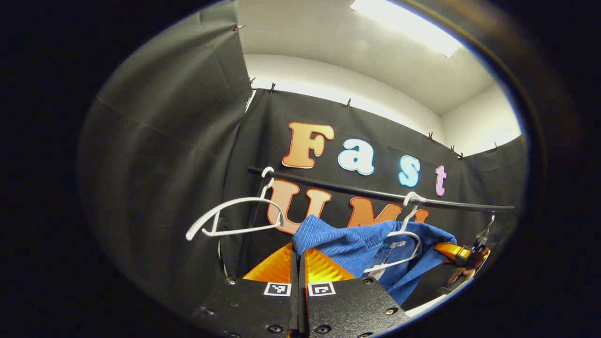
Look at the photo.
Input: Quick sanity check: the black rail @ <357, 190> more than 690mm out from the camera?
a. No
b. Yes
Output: a
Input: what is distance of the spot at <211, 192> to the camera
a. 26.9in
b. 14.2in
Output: a
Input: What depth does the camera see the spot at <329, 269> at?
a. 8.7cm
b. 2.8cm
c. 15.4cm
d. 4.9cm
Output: a
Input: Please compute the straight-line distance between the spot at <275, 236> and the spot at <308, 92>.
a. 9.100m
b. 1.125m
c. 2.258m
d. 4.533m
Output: b
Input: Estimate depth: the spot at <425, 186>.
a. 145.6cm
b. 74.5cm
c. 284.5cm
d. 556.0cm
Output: b
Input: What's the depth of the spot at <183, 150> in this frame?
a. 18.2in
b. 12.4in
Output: a
